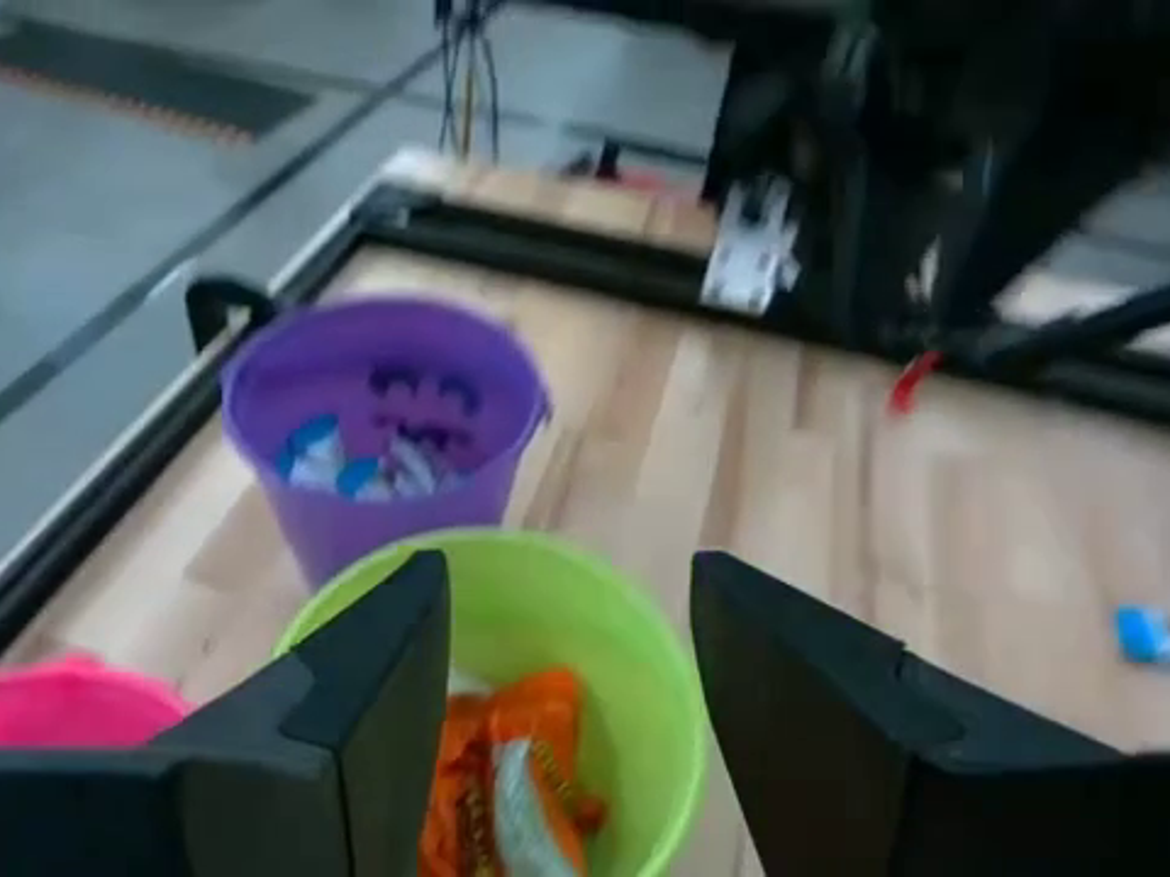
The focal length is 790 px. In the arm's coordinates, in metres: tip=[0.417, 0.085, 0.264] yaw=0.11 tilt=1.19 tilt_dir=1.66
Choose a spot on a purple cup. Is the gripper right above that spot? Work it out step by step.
Purple cup: pixel (303, 373)
Going straight down, the gripper lands: below the image
Error right in the image ~ -0.107 m
Error up in the image ~ 0.268 m
Image right, in the arm's axes = (cos(yaw), sin(yaw)) = (cos(0.11), sin(0.11)) = (0.994, 0.110)
Image up, in the arm's axes = (-sin(yaw), cos(yaw)) = (-0.110, 0.994)
Move = error right * image right + error up * image up = -0.107 * (0.994, 0.110) + 0.268 * (-0.110, 0.994) = (-0.136, 0.255) m
New position = tip + move = (0.417, 0.085) + (-0.136, 0.255) = (0.281, 0.340) m
Length of the move = sqrt((-0.136)**2 + 0.255**2) = 0.289 m
Lined up (within 0.02 m)? 0.289 >= 0.02, so no
